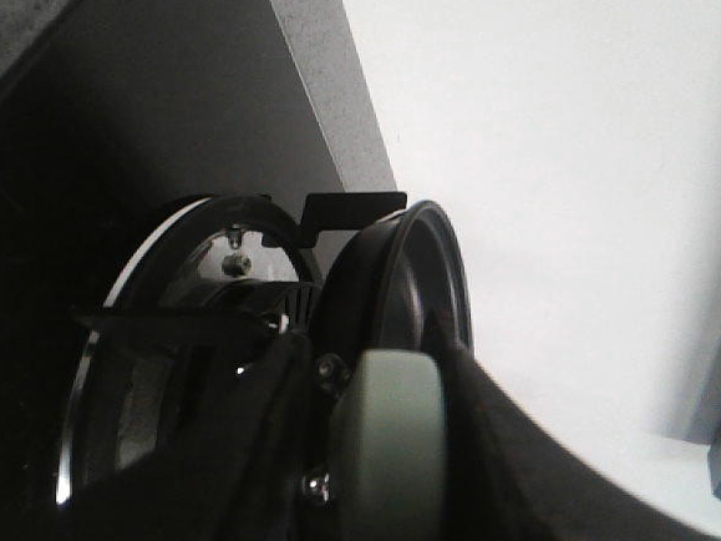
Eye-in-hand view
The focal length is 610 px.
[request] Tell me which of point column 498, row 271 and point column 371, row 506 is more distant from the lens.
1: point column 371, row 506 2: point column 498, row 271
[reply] 2
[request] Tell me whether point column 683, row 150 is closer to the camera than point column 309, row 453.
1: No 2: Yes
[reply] 1
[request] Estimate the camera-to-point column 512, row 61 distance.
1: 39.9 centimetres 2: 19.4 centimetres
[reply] 1
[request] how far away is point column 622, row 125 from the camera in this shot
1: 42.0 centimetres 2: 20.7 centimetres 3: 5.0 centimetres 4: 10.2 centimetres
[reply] 1
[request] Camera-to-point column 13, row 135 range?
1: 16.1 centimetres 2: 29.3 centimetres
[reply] 1
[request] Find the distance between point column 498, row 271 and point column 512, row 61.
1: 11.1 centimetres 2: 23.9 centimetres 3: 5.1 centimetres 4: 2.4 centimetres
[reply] 2
